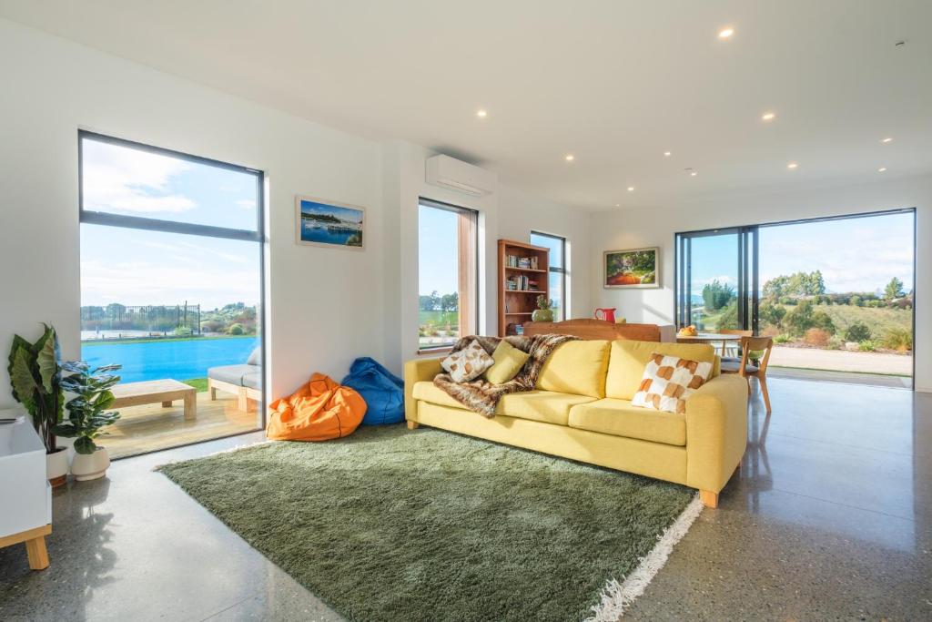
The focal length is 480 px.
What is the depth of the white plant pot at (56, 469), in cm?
293.2
